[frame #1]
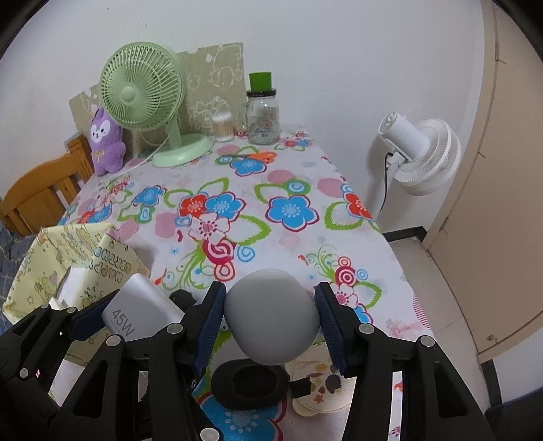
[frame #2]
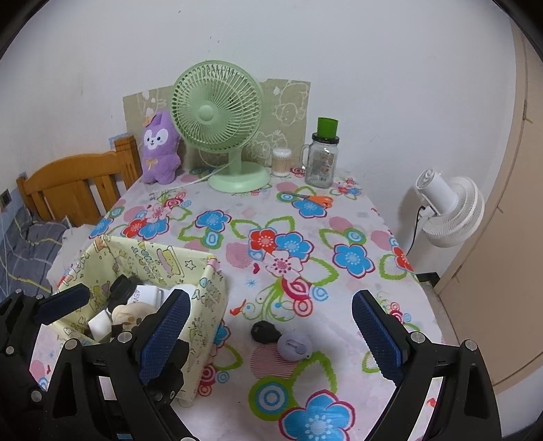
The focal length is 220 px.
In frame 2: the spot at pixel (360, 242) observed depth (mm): 400
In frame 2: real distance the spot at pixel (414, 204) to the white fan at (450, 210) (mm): 233
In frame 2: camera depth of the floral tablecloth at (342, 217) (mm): 464
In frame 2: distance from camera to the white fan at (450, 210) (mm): 543
